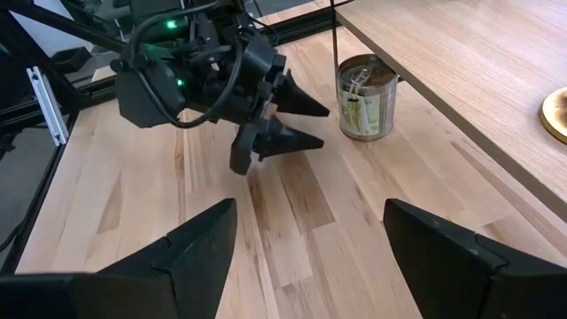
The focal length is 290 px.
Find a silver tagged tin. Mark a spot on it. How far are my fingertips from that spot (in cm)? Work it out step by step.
Where the fingertips would meet: at (316, 209), depth ≈ 10.9 cm
Silver tagged tin: at (367, 81), depth ≈ 35.0 cm
Ahead = object depth - fingertip depth = 35.0 - 10.9 = 24.1 cm
Right of the fingertips ≈ 8.6 cm
Down from the fingertips ≈ -11.5 cm
Straight-line distance = sqrt(ahead^2 + right^2 + down^2) = sqrt(24.1^2 + 8.6^2 + (-11.5)^2) = 28.1 cm
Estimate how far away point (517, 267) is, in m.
0.058
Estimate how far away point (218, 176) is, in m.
0.417
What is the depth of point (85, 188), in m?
0.456
